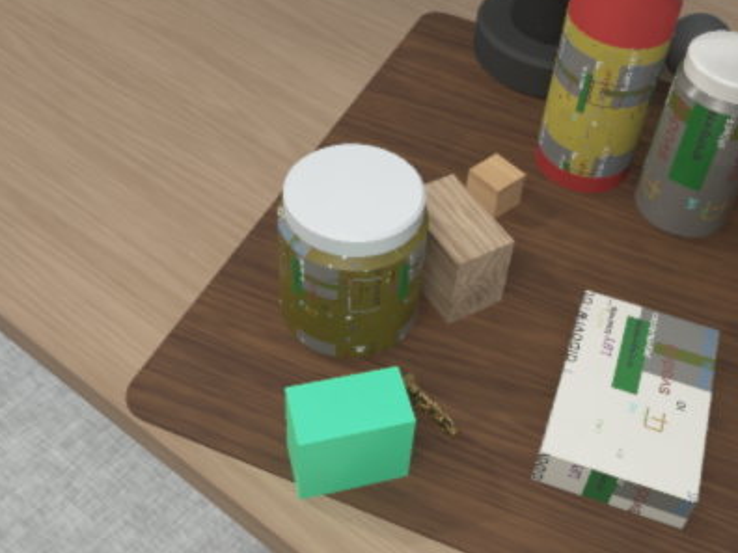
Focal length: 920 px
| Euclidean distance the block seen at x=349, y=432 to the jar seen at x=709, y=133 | 28.7 cm. |
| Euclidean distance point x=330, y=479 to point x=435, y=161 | 26.8 cm. |
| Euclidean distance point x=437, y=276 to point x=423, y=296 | 2.8 cm. |
